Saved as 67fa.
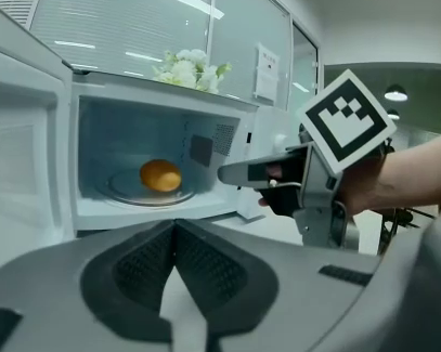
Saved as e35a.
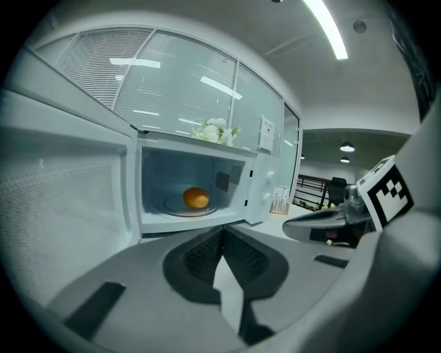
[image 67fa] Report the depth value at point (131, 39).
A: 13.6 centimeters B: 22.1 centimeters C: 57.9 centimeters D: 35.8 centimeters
C
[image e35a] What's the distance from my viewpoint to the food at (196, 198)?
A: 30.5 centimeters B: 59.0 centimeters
A
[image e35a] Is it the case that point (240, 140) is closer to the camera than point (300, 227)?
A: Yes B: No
B
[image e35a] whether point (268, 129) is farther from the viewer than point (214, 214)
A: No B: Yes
B
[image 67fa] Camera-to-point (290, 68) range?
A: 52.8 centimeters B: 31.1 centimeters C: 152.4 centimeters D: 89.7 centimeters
C
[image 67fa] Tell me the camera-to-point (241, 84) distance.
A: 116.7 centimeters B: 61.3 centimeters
A
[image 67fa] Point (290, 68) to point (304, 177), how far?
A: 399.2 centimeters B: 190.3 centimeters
B
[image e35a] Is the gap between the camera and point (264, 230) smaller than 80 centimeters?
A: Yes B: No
A
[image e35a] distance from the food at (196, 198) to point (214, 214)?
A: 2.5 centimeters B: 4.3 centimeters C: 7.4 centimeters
C
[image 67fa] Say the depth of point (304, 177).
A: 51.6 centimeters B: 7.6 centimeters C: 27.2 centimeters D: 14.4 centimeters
D
